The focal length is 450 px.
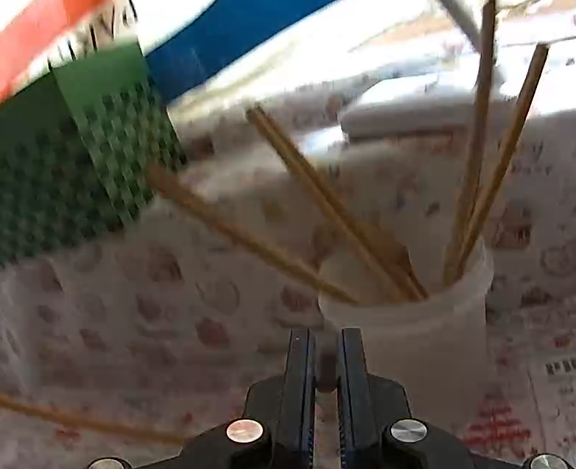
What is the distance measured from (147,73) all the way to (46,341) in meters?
0.296

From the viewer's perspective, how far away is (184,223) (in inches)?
13.07

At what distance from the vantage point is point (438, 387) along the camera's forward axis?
0.754 feet

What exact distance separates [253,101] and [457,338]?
0.277m

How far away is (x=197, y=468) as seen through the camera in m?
0.066

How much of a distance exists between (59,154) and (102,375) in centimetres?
23.9

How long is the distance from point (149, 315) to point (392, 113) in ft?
0.862

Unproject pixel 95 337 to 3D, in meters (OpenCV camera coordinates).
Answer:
(-0.190, 0.101, 0.409)

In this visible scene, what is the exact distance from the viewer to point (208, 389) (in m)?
0.358

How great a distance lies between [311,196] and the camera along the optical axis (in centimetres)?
28.5

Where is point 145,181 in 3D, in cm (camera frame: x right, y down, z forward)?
(-11.6, -4.3, 35.4)

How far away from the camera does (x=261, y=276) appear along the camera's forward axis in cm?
34.1

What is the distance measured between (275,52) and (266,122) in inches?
4.53

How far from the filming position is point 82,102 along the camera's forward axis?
0.951ft

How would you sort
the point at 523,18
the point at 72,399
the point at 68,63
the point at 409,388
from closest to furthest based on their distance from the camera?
the point at 409,388, the point at 68,63, the point at 523,18, the point at 72,399

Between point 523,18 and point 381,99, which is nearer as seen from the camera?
point 381,99

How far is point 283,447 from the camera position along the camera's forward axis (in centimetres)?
7.2

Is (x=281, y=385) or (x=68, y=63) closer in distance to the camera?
(x=281, y=385)

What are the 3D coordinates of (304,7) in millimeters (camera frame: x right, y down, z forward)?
(11, -191, 347)

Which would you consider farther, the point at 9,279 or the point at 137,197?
the point at 9,279

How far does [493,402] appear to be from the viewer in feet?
0.811

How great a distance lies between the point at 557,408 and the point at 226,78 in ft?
1.219

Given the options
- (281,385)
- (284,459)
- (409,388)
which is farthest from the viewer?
(409,388)
